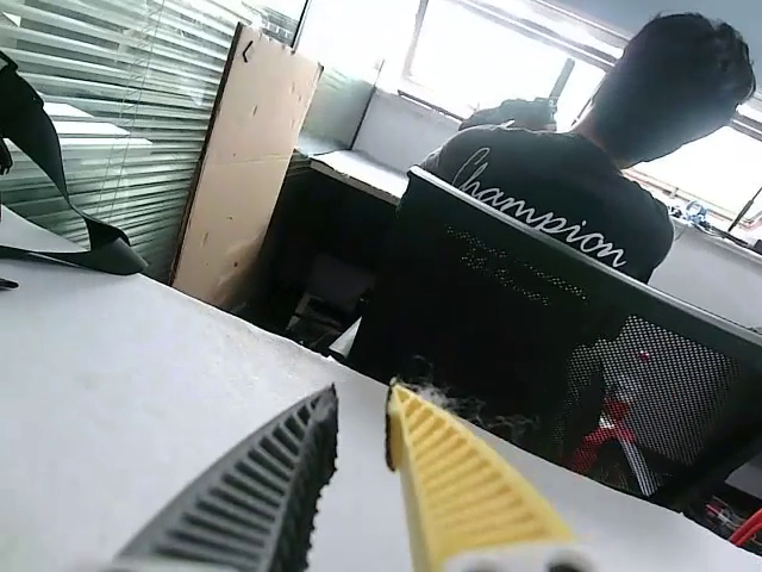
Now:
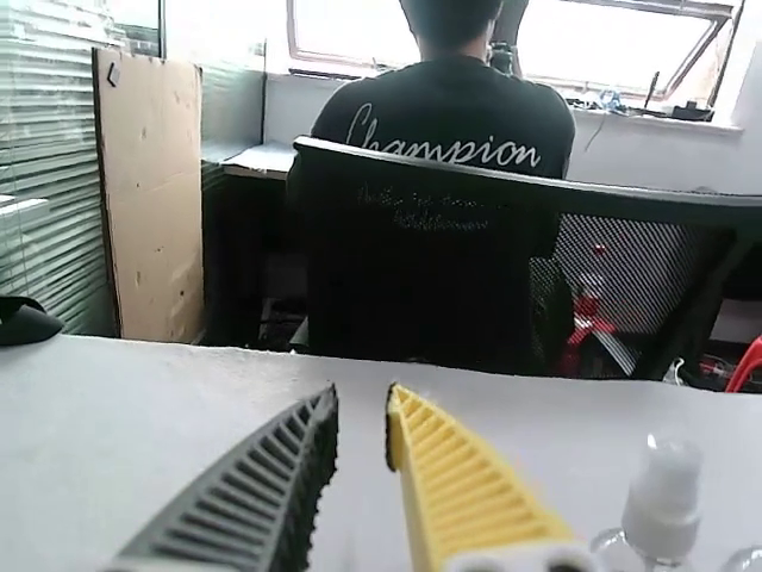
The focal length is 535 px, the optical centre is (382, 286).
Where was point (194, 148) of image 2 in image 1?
[292, 136]
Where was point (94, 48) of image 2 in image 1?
[240, 23]
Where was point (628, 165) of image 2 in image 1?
[693, 281]
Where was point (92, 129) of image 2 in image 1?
[211, 93]
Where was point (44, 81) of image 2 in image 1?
[183, 38]
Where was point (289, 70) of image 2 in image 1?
[398, 91]
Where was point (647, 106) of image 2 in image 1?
[730, 231]
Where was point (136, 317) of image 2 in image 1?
[190, 273]
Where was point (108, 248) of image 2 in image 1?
[190, 203]
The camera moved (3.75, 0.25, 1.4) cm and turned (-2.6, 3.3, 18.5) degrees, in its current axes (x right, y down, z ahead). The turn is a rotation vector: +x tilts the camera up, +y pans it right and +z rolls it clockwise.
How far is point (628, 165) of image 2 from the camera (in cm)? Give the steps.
Same point in image 1: (693, 281)
Lens distortion: small
Without the rotation = (693, 281) rotated by (2.6, -3.3, -18.5) degrees = (634, 166)
Parallax in x = 634 - 628 = 6 px, too small to triangulate
Depth ≈ 238.6 cm
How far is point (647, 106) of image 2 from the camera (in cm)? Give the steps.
Same point in image 1: (730, 231)
Lens distortion: small
Without the rotation = (730, 231) rotated by (2.6, -3.3, -18.5) degrees = (653, 108)
Parallax in x = 653 - 647 = 6 px, too small to triangulate
Depth ≈ 251.6 cm
